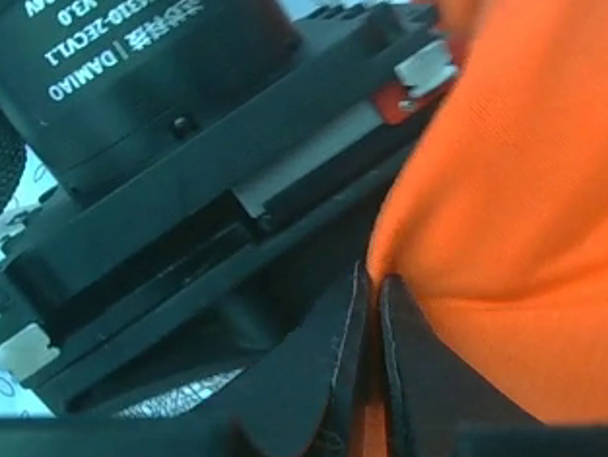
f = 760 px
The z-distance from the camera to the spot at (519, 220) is 143 mm.
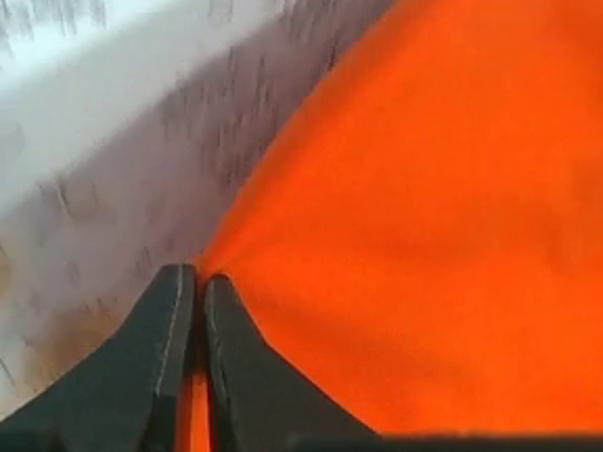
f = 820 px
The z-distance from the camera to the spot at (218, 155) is 208 mm.
